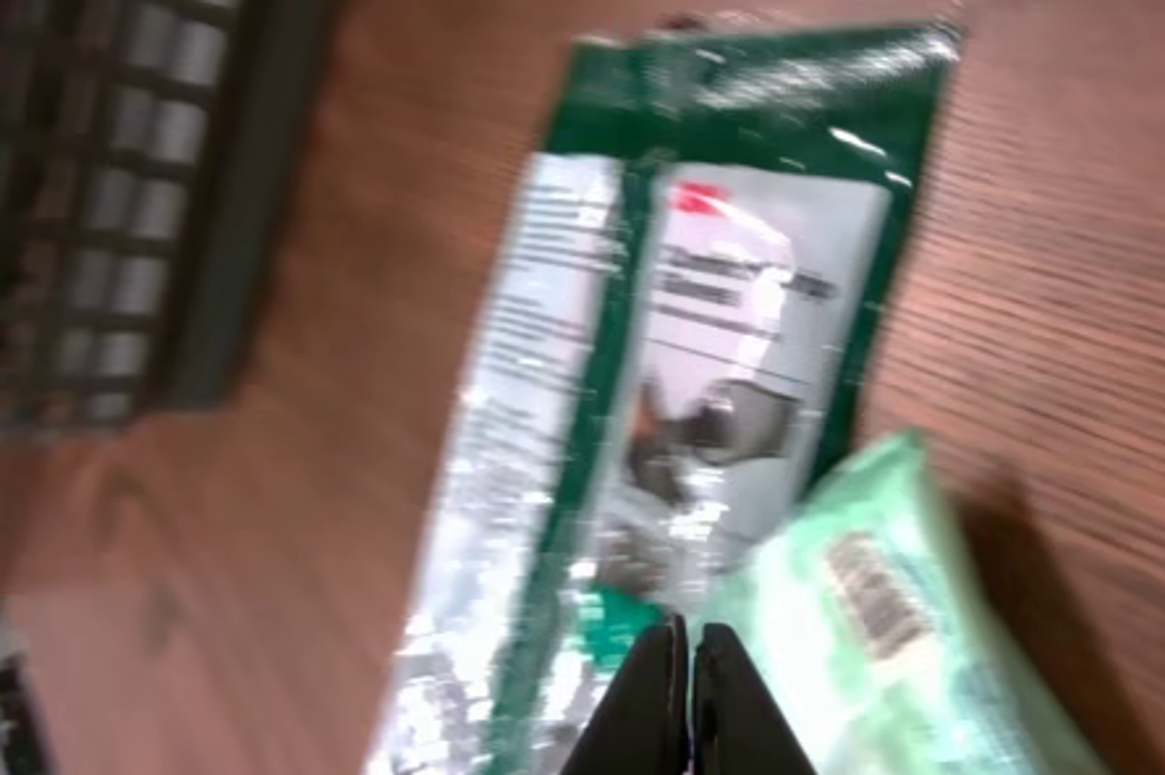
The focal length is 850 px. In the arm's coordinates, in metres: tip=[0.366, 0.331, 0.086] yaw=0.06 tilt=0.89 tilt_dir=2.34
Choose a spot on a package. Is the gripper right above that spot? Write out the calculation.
Package: pixel (925, 718)
Going straight down, the gripper lands at: (940, 615)
Offset right in the image ~ -0.004 m
Offset up in the image ~ -0.018 m
Image right, in the arm's axes = (cos(yaw), sin(yaw)) = (cos(0.06), sin(0.06)) = (0.998, 0.060)
Image up, in the arm's axes = (-sin(yaw), cos(yaw)) = (-0.060, 0.998)
Move = offset right * image right + offset up * image up = -0.004 * (0.998, 0.060) + (-0.018) * (-0.060, 0.998) = (-0.003, -0.018) m
Target = tip + move = (0.366, 0.331) + (-0.003, -0.018) = (0.363, 0.313) m
Distance to move = sqrt((-0.003)**2 + (-0.018)**2) = 0.018 m
Lined up (within 0.02 m)? 0.018 < 0.02, so yes
